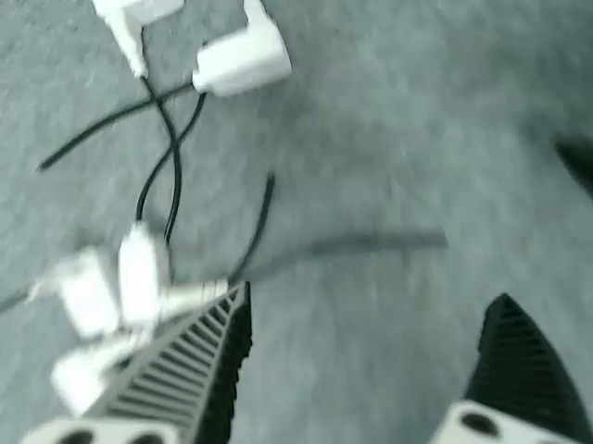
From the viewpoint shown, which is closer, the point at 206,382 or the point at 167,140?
the point at 206,382

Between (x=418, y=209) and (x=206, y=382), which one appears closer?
(x=206, y=382)

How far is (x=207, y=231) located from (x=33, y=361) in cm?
15.5

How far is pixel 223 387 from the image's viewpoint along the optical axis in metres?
0.09

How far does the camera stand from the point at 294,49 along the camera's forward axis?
10.07 inches

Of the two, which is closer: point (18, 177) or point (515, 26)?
point (515, 26)

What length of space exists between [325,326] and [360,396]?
0.04 metres

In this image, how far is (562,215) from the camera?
0.729 ft

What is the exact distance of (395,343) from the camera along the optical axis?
0.24 meters

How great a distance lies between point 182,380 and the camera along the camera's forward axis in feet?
0.28

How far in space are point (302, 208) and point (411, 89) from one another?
0.09 metres

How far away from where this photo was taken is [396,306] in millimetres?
238

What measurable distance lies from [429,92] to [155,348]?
20.7 cm

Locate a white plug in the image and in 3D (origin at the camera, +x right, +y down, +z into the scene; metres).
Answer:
[242,60], at (-0.028, -0.087, 0.222)

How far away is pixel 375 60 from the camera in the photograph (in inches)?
9.65

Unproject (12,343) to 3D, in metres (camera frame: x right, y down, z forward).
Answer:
(-0.197, 0.084, 0.291)

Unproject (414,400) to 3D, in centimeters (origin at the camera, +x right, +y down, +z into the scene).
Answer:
(6.7, 9.9, 23.5)

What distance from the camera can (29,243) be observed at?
290 millimetres
